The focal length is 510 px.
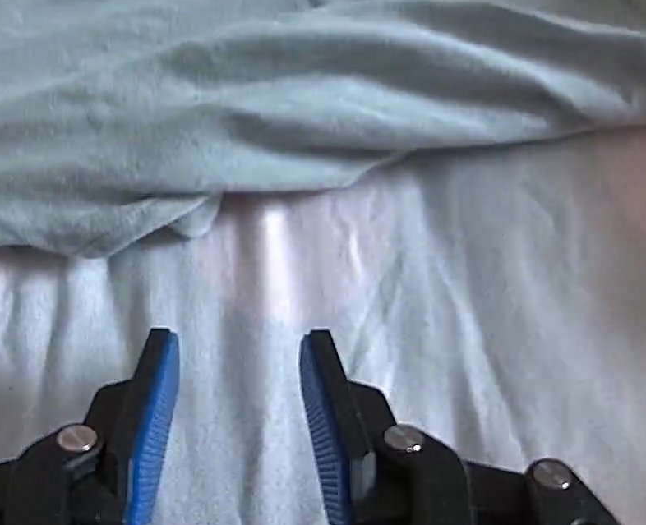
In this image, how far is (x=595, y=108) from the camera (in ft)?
0.514

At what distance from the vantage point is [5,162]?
17.7cm

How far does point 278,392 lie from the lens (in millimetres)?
144

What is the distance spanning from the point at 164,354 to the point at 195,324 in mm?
46

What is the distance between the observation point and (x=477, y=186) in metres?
0.155

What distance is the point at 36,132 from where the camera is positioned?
17.8 cm

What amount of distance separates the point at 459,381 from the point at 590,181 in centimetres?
7.8

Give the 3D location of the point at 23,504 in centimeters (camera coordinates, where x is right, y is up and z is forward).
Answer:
(-4.1, -3.6, 5.9)

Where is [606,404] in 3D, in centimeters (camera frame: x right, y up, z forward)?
(8.4, -4.2, 13.1)

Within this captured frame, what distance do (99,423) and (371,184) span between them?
0.354 feet

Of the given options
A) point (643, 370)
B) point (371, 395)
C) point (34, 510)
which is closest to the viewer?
point (34, 510)

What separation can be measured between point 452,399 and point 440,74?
0.103 meters

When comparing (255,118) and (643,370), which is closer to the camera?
(643,370)

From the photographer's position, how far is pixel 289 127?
16.3 cm

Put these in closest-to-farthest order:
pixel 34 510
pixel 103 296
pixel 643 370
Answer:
pixel 34 510
pixel 643 370
pixel 103 296

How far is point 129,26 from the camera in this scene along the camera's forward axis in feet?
0.627

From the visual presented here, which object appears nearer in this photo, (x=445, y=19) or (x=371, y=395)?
(x=371, y=395)

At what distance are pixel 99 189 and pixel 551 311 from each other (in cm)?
15.3

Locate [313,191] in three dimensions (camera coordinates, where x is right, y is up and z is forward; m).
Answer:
(-0.003, 0.023, 0.163)

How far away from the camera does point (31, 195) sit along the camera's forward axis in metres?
0.170

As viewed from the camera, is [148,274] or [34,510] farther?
[148,274]

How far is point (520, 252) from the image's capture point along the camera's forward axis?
14.7 cm

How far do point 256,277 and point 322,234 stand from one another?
0.93 inches
